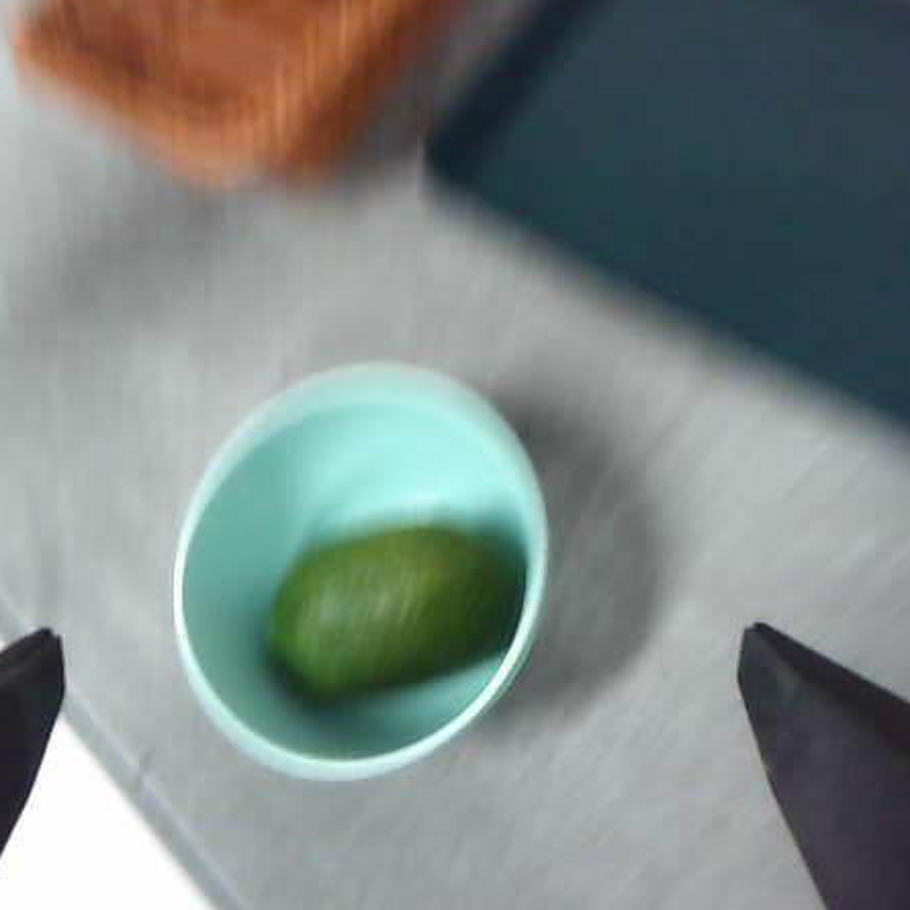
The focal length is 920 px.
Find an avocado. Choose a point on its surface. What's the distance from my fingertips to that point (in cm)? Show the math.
Where the fingertips would meet: pixel (408, 656), depth ≈ 12.3 cm
Avocado: pixel (381, 610), depth ≈ 27.2 cm
Ahead = object depth − fingertip depth = 27.2 − 12.3 = 14.9 cm
Right of the fingertips ≈ -0.7 cm
Down from the fingertips ≈ 2.2 cm
Straight-line distance = √(ahead² + right² + down²) = √(14.9² + (-0.7)² + 2.2²) = 15.1 cm
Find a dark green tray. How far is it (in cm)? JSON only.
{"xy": [790, 152], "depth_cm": 32.8}
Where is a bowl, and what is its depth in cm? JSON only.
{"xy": [373, 446], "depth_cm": 30.9}
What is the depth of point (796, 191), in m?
0.322
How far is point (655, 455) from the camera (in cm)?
30.9
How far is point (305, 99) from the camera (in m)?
0.350
